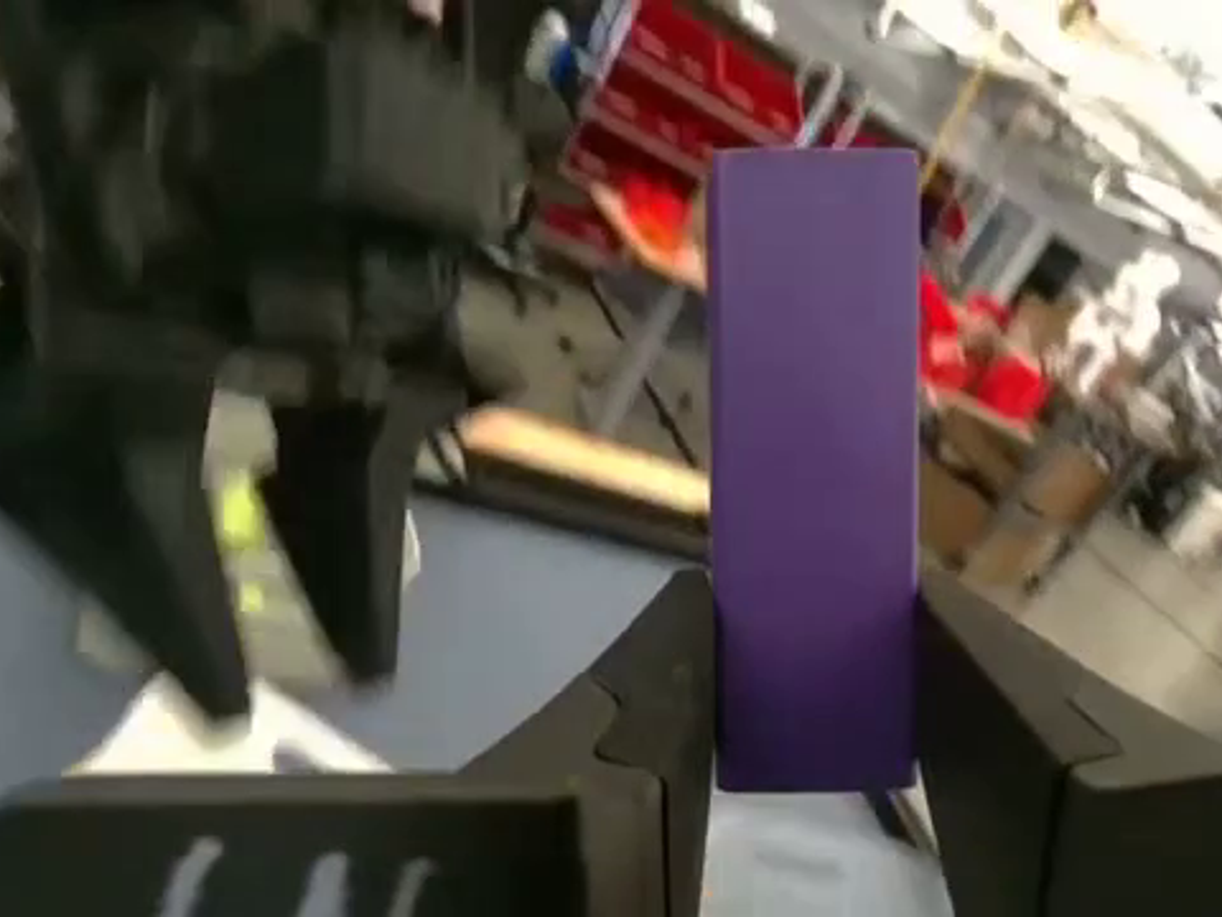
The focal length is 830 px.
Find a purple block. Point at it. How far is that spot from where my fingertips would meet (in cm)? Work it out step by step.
Where the fingertips would meet: pixel (794, 602), depth ≈ 10.9 cm
Purple block: pixel (810, 207), depth ≈ 9.2 cm
Forward = object depth - fingertip depth = 9.2 - 10.9 = -1.7 cm
Right of the fingertips ≈ 0.0 cm
Down from the fingertips ≈ -4.7 cm
Distance = √(forward² + right² + down²) = √((-1.7)² + 0.0² + (-4.7)²) = 5.0 cm
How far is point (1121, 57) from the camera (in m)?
4.51
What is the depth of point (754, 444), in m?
0.09
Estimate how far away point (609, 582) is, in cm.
63.6
